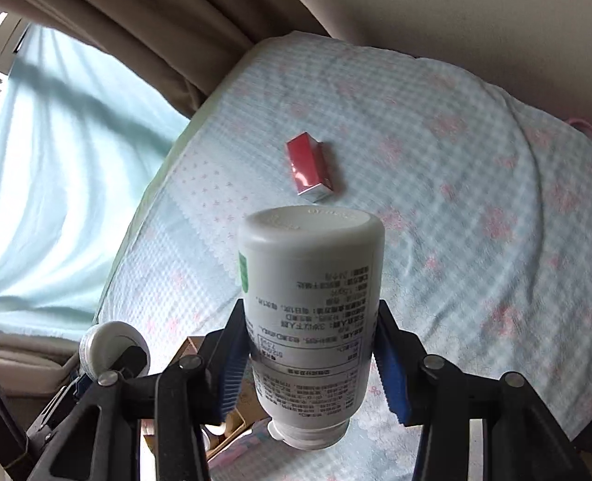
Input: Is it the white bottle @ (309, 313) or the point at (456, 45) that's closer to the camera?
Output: That's the white bottle @ (309, 313).
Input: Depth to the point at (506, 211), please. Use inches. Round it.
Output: I'd estimate 12 inches.
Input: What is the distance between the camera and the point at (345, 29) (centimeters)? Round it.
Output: About 66 centimeters from the camera.
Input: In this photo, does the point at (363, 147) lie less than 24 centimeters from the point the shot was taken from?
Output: No.
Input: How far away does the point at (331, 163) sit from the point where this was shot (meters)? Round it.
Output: About 0.47 meters.
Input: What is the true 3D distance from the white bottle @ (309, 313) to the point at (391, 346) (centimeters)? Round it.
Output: Around 3 centimeters.
